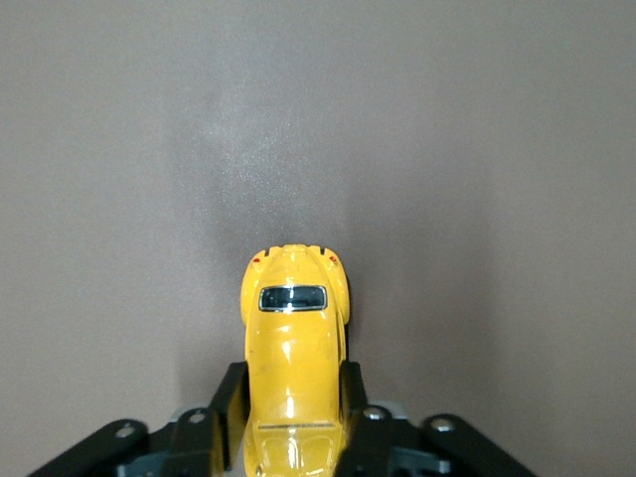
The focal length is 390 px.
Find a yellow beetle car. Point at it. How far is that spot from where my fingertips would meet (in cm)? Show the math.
Where the fingertips would meet: pixel (295, 380), depth ≈ 16.4 cm
Yellow beetle car: pixel (294, 290), depth ≈ 14.5 cm
Ahead = object depth − fingertip depth = 14.5 − 16.4 = -1.9 cm
Right of the fingertips ≈ 0.1 cm
Down from the fingertips ≈ -4.1 cm
Total distance = √(ahead² + right² + down²) = √((-1.9)² + 0.1² + (-4.1)²) = 4.5 cm
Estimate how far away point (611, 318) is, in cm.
18.4
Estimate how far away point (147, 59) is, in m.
0.181
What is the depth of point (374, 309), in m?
0.183
